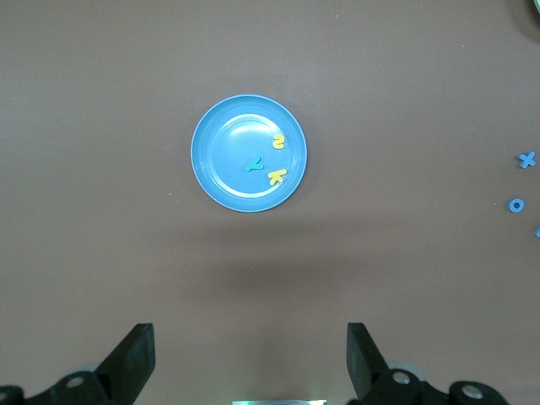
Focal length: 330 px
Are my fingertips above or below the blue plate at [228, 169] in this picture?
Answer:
below
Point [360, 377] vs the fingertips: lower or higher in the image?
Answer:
lower
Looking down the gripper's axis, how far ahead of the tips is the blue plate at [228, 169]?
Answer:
42.0 cm
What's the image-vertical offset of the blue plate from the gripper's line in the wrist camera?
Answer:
up by 9.1 cm
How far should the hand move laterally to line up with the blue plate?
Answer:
left by 6.8 cm
